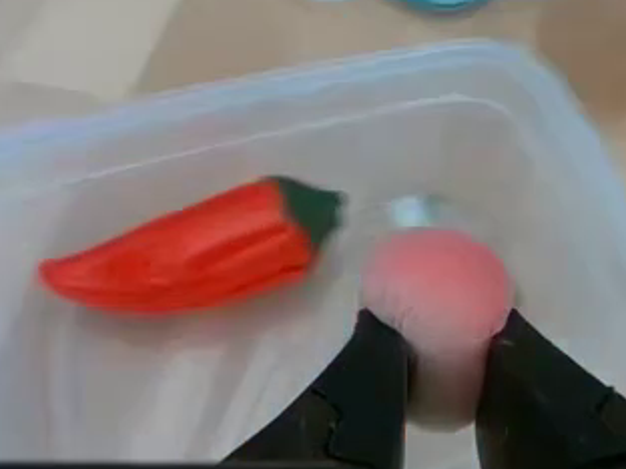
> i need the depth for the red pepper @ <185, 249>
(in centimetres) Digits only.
17.5
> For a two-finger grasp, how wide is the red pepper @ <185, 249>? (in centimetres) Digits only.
2.8
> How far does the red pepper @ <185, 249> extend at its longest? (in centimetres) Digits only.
7.8
